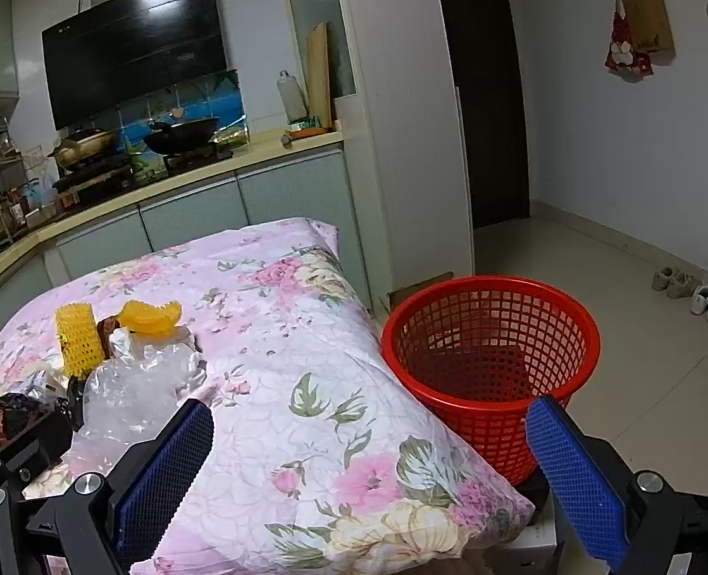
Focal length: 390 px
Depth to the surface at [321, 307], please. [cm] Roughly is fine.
Approximately 40 cm.
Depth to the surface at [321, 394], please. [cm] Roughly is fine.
Approximately 28 cm.
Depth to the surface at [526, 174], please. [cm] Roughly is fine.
Approximately 231 cm.
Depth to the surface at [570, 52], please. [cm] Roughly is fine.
Approximately 159 cm.
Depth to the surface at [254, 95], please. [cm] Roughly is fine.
Approximately 163 cm.
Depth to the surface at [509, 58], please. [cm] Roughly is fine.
Approximately 195 cm.
